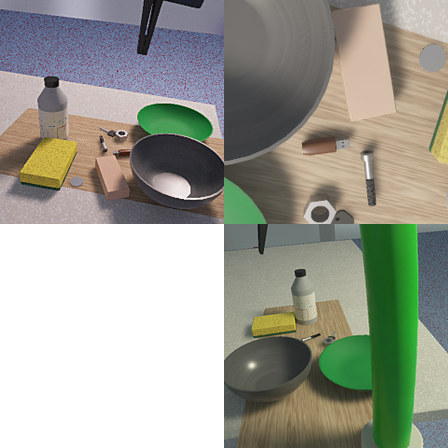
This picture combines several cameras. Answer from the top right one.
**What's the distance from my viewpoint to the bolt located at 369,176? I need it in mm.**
It's 348 mm away.

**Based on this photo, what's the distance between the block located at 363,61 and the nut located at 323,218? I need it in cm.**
It's about 15.1 cm.

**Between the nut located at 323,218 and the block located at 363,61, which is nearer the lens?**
The block is in front.

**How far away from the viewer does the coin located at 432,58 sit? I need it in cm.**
About 33.2 cm from the camera.

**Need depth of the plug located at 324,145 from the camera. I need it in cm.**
About 33.4 cm.

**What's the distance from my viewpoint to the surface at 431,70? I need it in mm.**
Around 335 mm.

